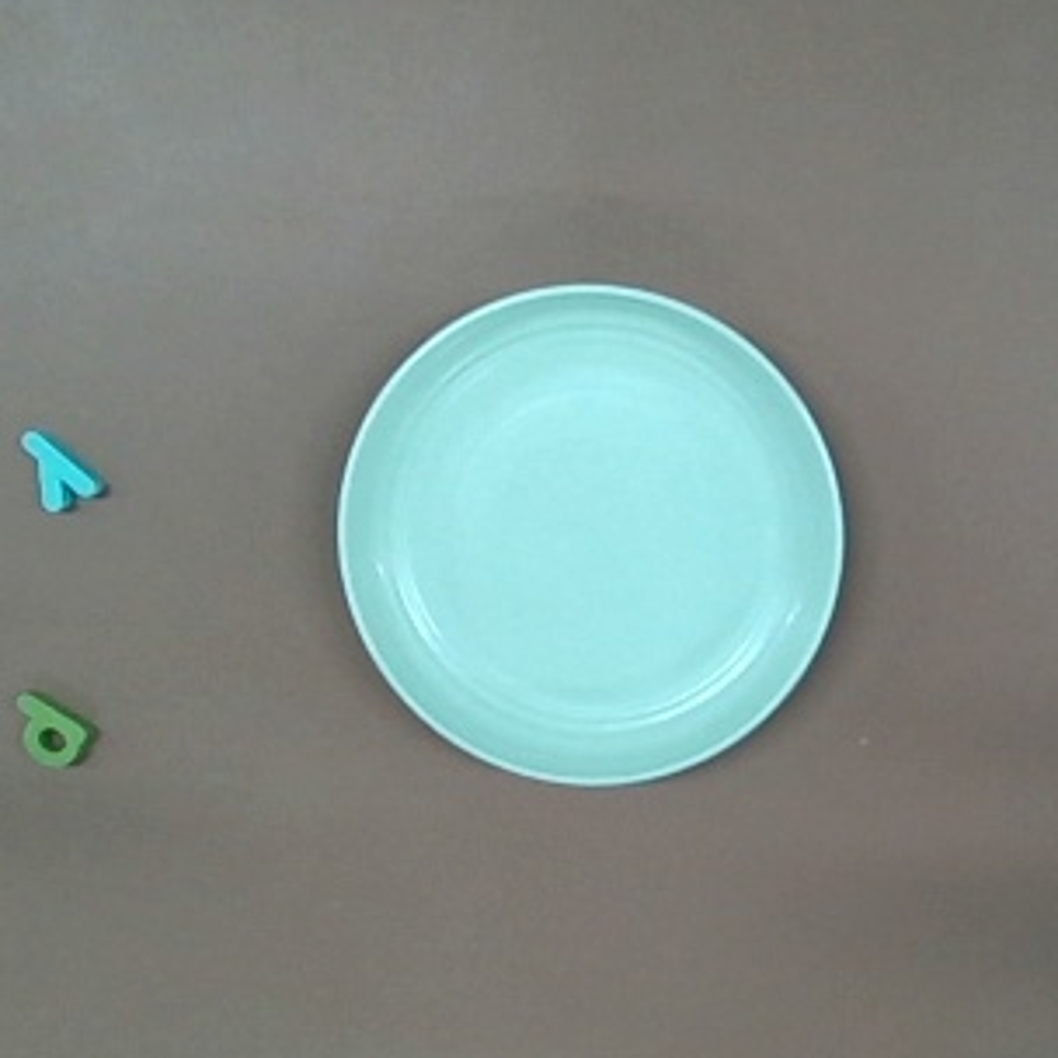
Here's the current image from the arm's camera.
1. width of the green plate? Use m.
around 0.201 m
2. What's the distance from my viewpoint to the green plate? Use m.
around 0.551 m
